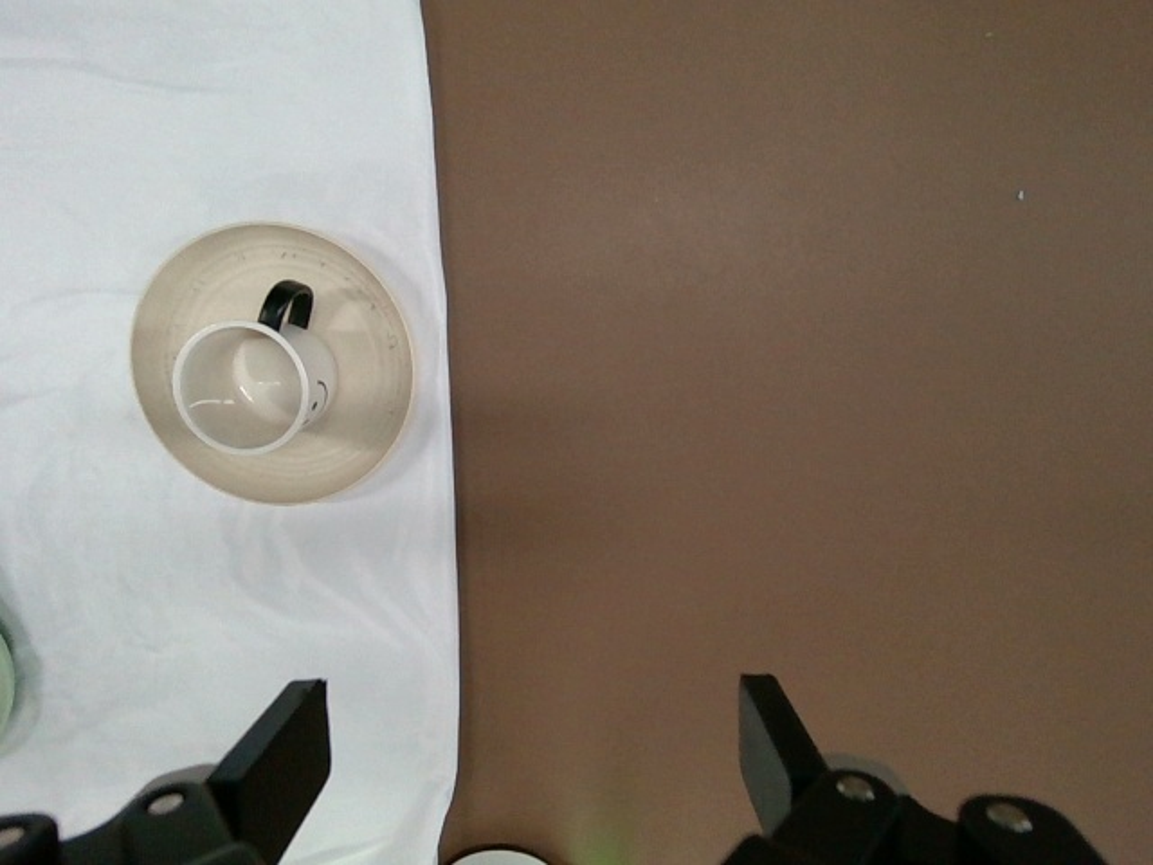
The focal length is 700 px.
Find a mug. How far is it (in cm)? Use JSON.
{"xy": [254, 382], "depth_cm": 57.9}
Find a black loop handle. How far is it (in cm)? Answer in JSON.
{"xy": [290, 296], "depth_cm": 50.7}
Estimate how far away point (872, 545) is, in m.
0.624
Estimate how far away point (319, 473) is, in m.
0.586
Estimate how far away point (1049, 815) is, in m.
0.094
